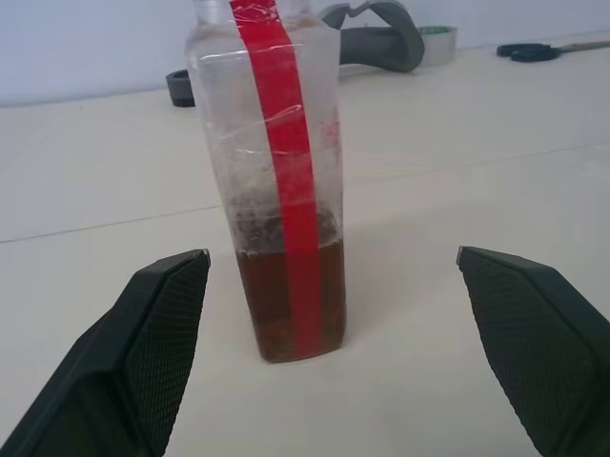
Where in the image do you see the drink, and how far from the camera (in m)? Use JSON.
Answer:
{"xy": [291, 305], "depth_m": 0.151}

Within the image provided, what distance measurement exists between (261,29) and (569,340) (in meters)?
0.107

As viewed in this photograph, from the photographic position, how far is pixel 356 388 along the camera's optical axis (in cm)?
15.4

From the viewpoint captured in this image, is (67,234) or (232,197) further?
(67,234)

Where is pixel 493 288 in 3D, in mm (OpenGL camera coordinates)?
(43, -13, -85)

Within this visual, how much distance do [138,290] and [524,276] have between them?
76mm

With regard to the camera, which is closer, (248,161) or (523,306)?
(523,306)

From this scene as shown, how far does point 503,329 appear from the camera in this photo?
80mm

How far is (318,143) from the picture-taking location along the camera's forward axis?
123 millimetres

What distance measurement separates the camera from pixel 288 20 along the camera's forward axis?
0.113 metres

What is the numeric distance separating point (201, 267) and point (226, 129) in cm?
4.6

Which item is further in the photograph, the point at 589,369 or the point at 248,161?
the point at 248,161

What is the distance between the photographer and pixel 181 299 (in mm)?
81

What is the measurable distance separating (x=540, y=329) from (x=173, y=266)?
74mm

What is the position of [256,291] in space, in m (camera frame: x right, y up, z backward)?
(-0.018, -0.025, -0.148)

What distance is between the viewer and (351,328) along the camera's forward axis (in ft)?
0.590

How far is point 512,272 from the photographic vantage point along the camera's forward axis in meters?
0.078

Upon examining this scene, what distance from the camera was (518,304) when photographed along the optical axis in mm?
75
